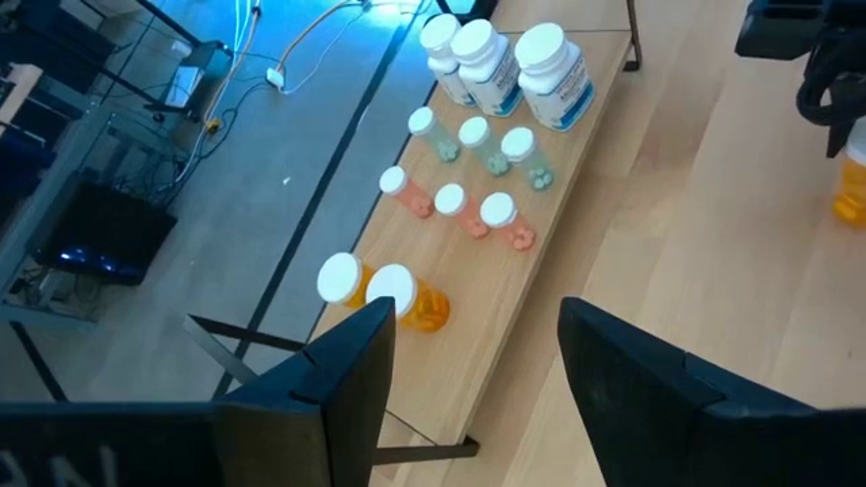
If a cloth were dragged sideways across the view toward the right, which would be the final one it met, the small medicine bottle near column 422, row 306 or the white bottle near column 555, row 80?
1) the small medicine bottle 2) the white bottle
2
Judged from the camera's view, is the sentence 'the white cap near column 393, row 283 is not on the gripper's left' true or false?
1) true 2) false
2
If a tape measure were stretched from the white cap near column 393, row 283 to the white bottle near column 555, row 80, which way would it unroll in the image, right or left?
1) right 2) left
1
